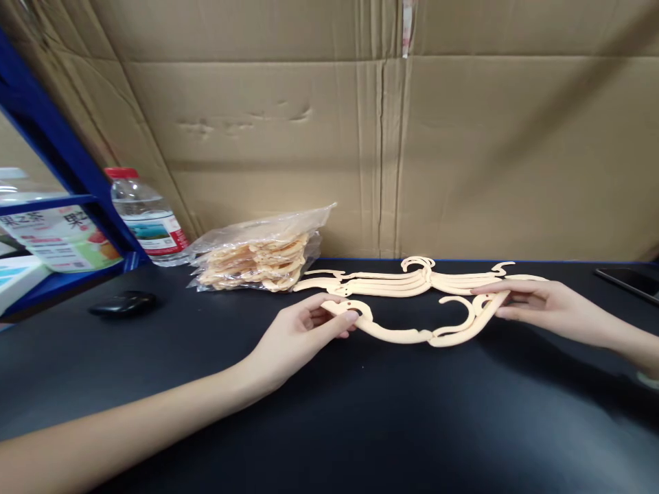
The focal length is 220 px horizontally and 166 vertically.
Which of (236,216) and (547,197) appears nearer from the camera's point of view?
(547,197)

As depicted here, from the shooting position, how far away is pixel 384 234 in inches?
17.50

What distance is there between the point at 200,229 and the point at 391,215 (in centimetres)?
40.1

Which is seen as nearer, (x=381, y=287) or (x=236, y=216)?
(x=381, y=287)

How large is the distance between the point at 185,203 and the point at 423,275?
0.503m

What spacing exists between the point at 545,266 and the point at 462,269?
0.202 meters

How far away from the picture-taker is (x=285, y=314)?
23.6cm

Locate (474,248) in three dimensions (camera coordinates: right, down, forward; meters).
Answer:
(0.305, 0.005, 0.405)

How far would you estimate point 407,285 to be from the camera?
0.342 metres

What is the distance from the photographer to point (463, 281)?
13.40 inches

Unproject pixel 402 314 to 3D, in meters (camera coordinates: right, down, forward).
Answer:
(0.108, 0.134, 0.308)

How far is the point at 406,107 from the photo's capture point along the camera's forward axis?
1.020 ft

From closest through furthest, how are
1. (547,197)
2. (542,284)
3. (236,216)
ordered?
(542,284), (547,197), (236,216)

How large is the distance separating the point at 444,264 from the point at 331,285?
9.12 inches

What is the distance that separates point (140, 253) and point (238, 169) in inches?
11.83

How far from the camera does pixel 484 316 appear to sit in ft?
0.727

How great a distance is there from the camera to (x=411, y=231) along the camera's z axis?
41.7cm

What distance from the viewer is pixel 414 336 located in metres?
0.223

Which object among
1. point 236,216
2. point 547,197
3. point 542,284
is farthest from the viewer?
point 236,216

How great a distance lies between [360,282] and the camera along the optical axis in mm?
369

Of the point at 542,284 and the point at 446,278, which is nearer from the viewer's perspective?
the point at 542,284

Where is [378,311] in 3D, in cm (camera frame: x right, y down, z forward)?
(7.4, 12.9, 31.8)

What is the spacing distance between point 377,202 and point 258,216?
250 millimetres
